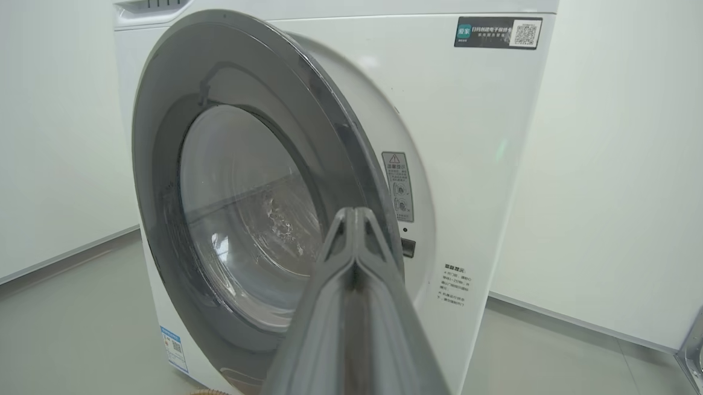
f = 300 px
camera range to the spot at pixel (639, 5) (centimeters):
55.1
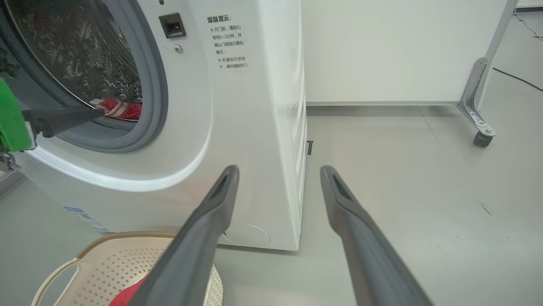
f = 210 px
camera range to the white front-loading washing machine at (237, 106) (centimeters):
22.3
